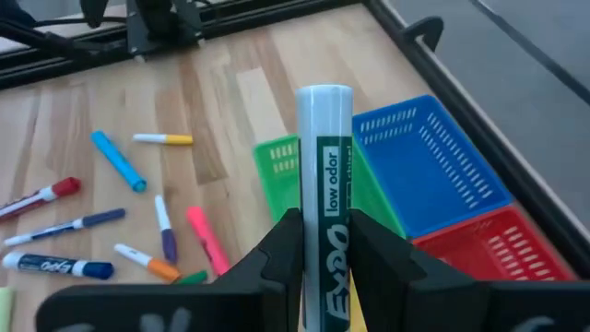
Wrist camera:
**In the wrist image, what vertical offset does the green-labelled Expo marker at (324, 166) have from the end effector's pointing axis, in cm?**
Shift 2.4 cm up to line up.

